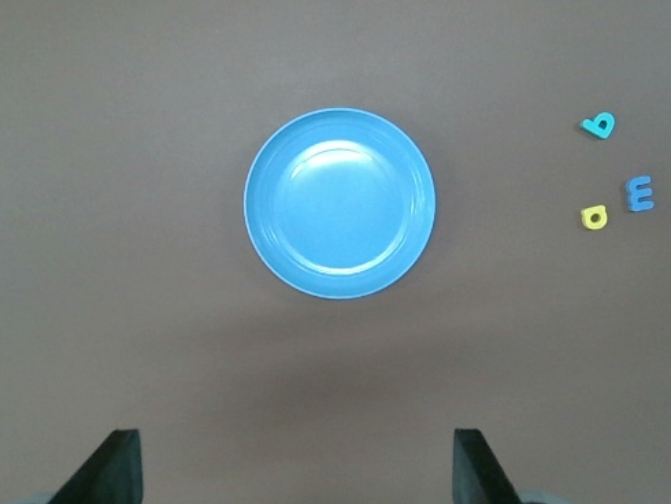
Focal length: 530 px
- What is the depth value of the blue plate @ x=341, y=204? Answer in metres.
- 0.565 metres
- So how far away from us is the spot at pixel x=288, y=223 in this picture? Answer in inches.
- 22.3 inches
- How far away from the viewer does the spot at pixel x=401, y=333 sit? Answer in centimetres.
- 59.0 centimetres
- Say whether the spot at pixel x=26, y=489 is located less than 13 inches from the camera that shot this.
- no
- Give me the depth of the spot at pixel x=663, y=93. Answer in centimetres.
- 56.0 centimetres
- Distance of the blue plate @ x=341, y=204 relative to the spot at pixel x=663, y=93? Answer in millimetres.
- 363 millimetres
